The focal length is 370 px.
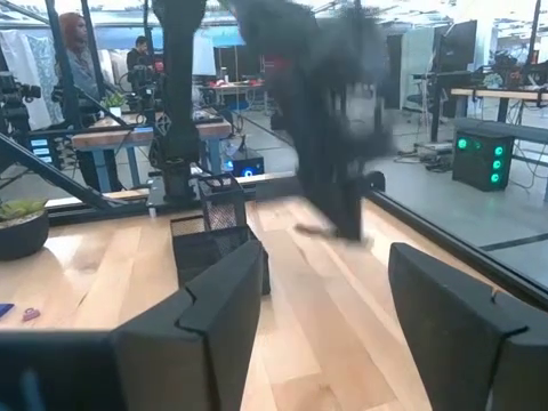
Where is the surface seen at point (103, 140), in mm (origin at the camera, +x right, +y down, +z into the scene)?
(-831, -315, 1838)

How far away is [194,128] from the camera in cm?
69.8

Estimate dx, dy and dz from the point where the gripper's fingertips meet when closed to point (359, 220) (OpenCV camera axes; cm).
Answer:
(8.4, 0.0, 32.0)

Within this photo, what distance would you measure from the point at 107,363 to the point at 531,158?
404.4 cm

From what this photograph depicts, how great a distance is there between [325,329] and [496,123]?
3.44 metres

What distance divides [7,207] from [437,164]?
141.70 inches

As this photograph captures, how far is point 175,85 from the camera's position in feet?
2.10

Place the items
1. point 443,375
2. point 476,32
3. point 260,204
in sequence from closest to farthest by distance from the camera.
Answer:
point 443,375
point 260,204
point 476,32

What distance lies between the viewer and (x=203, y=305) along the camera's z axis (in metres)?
0.07

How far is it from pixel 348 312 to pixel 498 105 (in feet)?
12.40

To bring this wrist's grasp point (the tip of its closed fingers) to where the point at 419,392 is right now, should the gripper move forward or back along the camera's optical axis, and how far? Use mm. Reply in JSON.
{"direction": "forward", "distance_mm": 185}

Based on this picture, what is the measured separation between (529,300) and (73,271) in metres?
0.58

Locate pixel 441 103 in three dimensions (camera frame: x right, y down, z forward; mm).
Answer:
(1677, -1024, 3617)

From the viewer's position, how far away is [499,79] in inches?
119.44

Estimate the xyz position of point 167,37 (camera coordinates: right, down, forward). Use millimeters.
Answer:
(-167, -265, 586)

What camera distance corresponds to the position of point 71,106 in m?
1.91

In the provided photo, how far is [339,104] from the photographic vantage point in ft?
1.23

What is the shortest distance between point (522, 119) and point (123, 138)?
333.1cm

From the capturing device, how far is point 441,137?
3.95 metres

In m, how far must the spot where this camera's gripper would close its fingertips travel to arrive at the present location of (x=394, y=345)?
0.28

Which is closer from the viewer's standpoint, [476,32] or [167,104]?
[167,104]

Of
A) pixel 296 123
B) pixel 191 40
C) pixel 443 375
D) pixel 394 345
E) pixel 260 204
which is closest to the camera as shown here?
pixel 443 375

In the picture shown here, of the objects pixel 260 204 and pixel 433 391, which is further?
pixel 260 204

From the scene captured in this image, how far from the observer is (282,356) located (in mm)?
343

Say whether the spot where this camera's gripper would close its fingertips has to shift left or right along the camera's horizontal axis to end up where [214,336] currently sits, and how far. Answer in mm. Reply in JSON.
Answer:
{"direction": "left", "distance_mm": 26}

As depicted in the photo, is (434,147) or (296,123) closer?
(296,123)

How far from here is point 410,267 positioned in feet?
0.29
